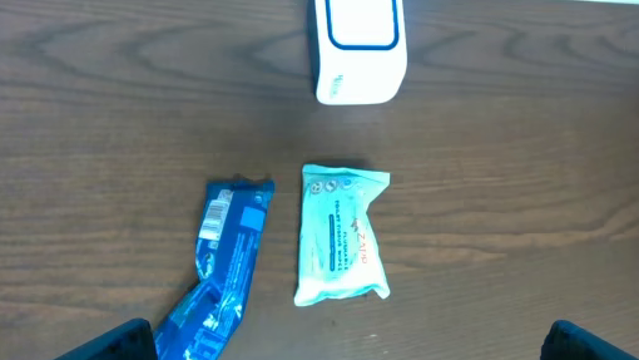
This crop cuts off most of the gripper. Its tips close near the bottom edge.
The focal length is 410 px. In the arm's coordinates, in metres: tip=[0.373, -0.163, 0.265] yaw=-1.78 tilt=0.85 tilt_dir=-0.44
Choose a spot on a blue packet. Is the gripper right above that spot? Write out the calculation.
Blue packet: at (194, 334)
Where the gripper would land: (261, 351)
Error right in the picture ≈ -0.053 m
Error up in the picture ≈ 0.011 m
Picture right, in the arm's axes = (cos(yaw), sin(yaw)) = (cos(-1.78), sin(-1.78)) = (-0.208, -0.978)
Picture up, in the arm's axes = (-sin(yaw), cos(yaw)) = (0.978, -0.208)
Move = error right × picture right + error up × picture up = -0.053 × (-0.208, -0.978) + 0.011 × (0.978, -0.208) = (0.022, 0.050) m
Target = tip + move = (0.373, -0.163) + (0.022, 0.050) = (0.395, -0.113) m
Distance to move = √(0.022² + 0.050²) = 0.055 m
Lined up (within 0.02 m)? 0.055 ≥ 0.02, so no
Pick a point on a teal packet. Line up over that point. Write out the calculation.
Teal packet: at (341, 272)
Where the gripper would land: (261, 351)
Error right in the picture ≈ 0.058 m
Error up in the picture ≈ 0.062 m
Picture right, in the arm's axes = (cos(yaw), sin(yaw)) = (cos(-1.78), sin(-1.78)) = (-0.208, -0.978)
Picture up, in the arm's axes = (-sin(yaw), cos(yaw)) = (0.978, -0.208)
Move = error right × picture right + error up × picture up = 0.058 × (-0.208, -0.978) + 0.062 × (0.978, -0.208) = (0.049, -0.070) m
Target = tip + move = (0.373, -0.163) + (0.049, -0.070) = (0.422, -0.233) m
Distance to move = √(0.049² + (-0.070)²) = 0.085 m
Lined up already (within 0.02 m)? 0.085 ≥ 0.02, so no
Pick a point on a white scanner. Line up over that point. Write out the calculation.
White scanner: at (361, 62)
Where the gripper would land: (261, 351)
Error right in the picture ≈ 0.068 m
Error up in the picture ≈ 0.258 m
Picture right, in the arm's axes = (cos(yaw), sin(yaw)) = (cos(-1.78), sin(-1.78)) = (-0.208, -0.978)
Picture up, in the arm's axes = (-sin(yaw), cos(yaw)) = (0.978, -0.208)
Move = error right × picture right + error up × picture up = 0.068 × (-0.208, -0.978) + 0.258 × (0.978, -0.208) = (0.238, -0.120) m
Target = tip + move = (0.373, -0.163) + (0.238, -0.120) = (0.611, -0.283) m
Distance to move = √(0.238² + (-0.120)²) = 0.267 m
Lined up already (within 0.02 m)? 0.267 ≥ 0.02, so no
